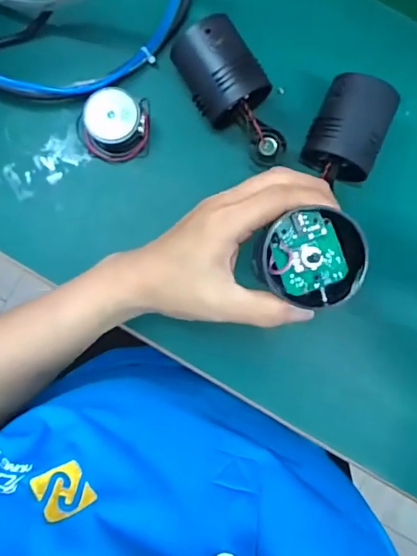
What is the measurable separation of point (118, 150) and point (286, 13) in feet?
0.630

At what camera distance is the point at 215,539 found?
9.17 inches

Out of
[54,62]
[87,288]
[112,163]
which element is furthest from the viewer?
[54,62]

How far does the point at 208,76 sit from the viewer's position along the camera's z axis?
36.9 cm

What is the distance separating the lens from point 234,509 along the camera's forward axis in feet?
0.812

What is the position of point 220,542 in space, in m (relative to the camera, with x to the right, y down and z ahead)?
(0.005, 0.120, 0.232)

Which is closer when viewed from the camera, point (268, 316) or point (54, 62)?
point (268, 316)

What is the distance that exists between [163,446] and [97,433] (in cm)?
3.4

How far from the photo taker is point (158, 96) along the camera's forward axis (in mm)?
420

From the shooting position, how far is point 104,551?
20.8 cm

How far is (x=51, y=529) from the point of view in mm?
216

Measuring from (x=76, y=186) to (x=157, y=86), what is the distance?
0.357 ft

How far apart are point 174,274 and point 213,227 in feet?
0.123

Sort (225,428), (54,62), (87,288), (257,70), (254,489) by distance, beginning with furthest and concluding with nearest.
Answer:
(54,62)
(257,70)
(87,288)
(225,428)
(254,489)

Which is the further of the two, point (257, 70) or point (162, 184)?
point (162, 184)

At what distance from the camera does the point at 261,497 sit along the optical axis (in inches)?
10.06

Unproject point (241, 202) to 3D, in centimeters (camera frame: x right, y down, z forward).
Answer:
(1.9, -4.3, 28.6)

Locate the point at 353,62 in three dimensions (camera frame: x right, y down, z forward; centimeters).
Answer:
(12.9, -19.2, 44.6)

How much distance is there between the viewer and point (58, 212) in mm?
421

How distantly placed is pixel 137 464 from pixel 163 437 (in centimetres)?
2.3

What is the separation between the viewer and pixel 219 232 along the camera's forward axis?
0.926 ft

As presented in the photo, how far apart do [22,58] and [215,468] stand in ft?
1.338
